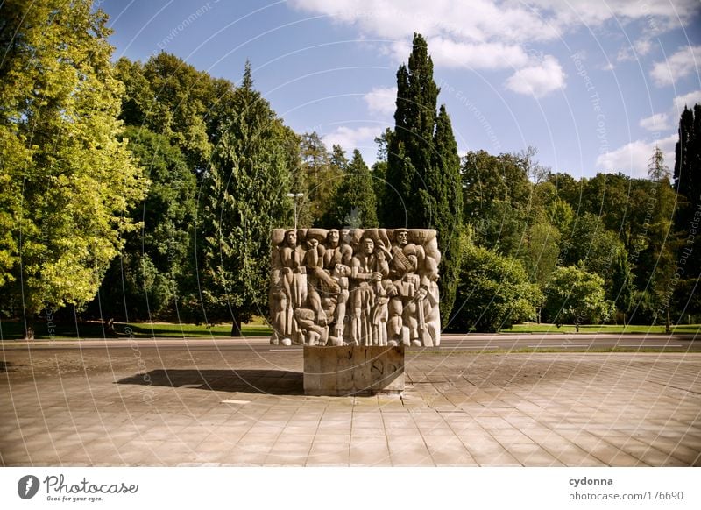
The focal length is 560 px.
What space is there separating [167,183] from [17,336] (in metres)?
10.8

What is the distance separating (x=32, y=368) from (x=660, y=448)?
51.7ft

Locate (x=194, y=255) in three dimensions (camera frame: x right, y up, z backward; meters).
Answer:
(-8.68, -0.02, -31.23)

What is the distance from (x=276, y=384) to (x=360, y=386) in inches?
98.7

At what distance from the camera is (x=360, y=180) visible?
40062mm

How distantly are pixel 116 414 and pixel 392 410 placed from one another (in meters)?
4.81

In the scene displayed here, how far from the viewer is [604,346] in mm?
24141

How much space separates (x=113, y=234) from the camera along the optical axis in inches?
673

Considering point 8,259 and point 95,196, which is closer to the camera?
point 8,259

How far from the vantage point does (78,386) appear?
41.6 feet

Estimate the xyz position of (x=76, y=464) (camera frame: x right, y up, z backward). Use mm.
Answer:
(-3242, -2485, -6629)

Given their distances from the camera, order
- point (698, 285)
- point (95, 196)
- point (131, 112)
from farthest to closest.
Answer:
point (131, 112)
point (698, 285)
point (95, 196)

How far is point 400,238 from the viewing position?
38.8 ft

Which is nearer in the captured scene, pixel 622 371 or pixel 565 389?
pixel 565 389

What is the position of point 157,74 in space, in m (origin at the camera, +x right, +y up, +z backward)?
(-11.97, 11.21, -34.69)

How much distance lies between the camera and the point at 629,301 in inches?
1548

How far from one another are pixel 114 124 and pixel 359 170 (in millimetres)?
26763

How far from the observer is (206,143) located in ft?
108

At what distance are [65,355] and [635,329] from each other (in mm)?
34785

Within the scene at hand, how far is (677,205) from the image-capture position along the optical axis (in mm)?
18859

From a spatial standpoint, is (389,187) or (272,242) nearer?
(272,242)

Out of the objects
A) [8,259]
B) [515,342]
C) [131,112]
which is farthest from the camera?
[131,112]

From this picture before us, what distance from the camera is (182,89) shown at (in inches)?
1353
